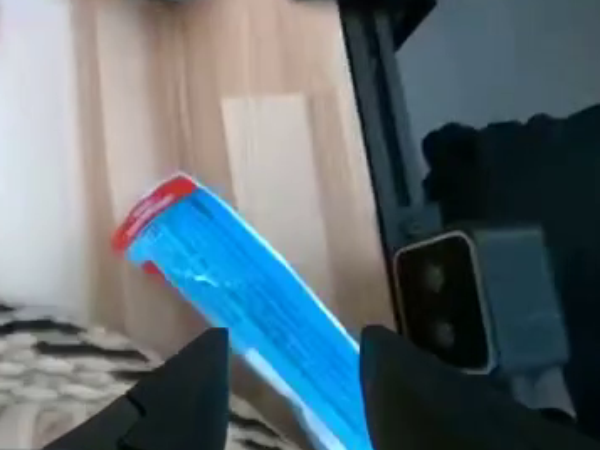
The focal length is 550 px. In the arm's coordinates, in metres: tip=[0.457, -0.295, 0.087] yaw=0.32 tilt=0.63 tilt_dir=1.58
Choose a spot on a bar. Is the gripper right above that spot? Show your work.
Bar: pixel (237, 294)
Going straight down, the gripper lands at: (243, 368)
Offset right in the image ~ -0.002 m
Offset up in the image ~ 0.022 m
Image right, in the arm's axes = (cos(yaw), sin(yaw)) = (cos(0.32), sin(0.32)) = (0.949, 0.315)
Image up, in the arm's axes = (-sin(yaw), cos(yaw)) = (-0.315, 0.949)
Move = offset right * image right + offset up * image up = -0.002 * (0.949, 0.315) + 0.022 * (-0.315, 0.949) = (-0.009, 0.020) m
Goal = tip + move = (0.457, -0.295) + (-0.009, 0.020) = (0.448, -0.275) m
Length of the move = sqrt((-0.009)**2 + 0.020**2) = 0.022 m
Lined up (within 0.02 m)? 0.022 >= 0.02, so no
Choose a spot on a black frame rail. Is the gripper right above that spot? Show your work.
Black frame rail: pixel (370, 103)
Going straight down, the gripper lands at: (243, 368)
Offset right in the image ~ 0.060 m
Offset up in the image ~ 0.110 m
Image right, in the arm's axes = (cos(yaw), sin(yaw)) = (cos(0.32), sin(0.32)) = (0.949, 0.315)
Image up, in the arm's axes = (-sin(yaw), cos(yaw)) = (-0.315, 0.949)
Move = offset right * image right + offset up * image up = 0.060 * (0.949, 0.315) + 0.110 * (-0.315, 0.949) = (0.022, 0.123) m
Goal = tip + move = (0.457, -0.295) + (0.022, 0.123) = (0.479, -0.172) m
Length of the move = sqrt(0.022**2 + 0.123**2) = 0.125 m
Lined up (within 0.02 m)? 0.125 >= 0.02, so no
